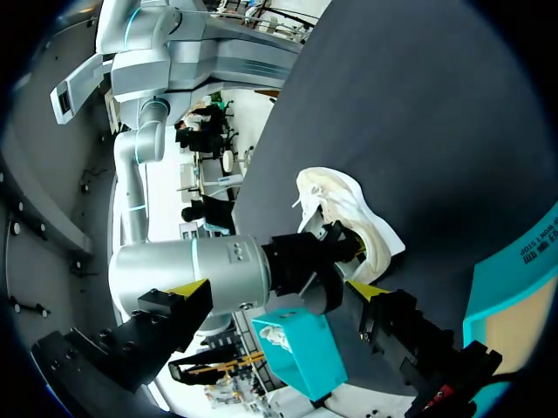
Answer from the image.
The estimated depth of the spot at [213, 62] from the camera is 20.1 in.
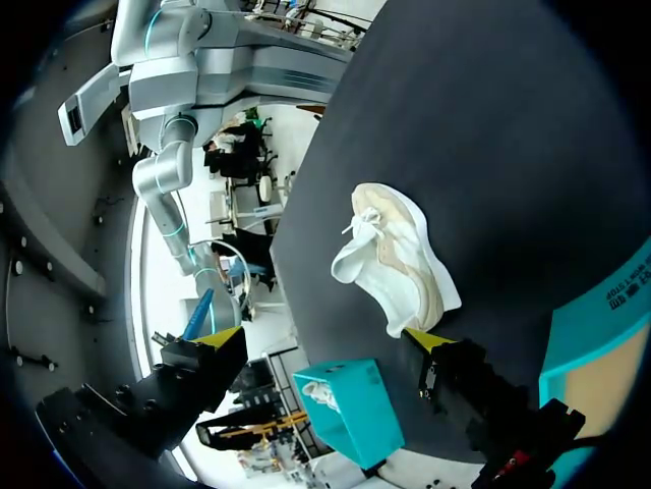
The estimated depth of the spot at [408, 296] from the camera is 11.4 in.
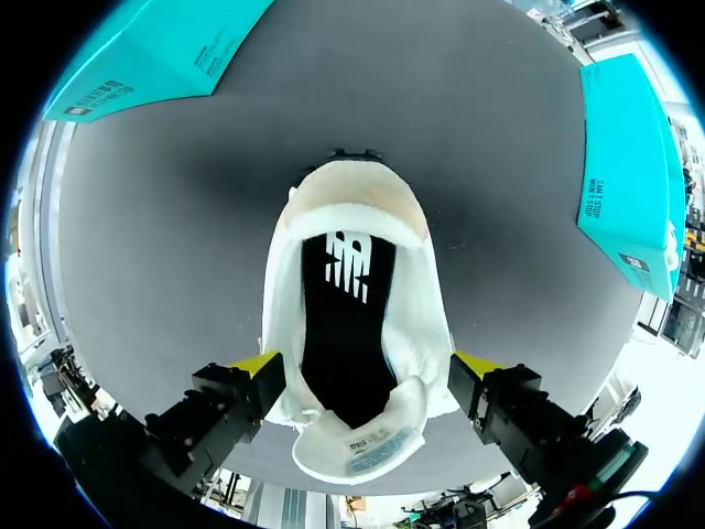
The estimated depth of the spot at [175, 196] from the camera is 6.2 in.
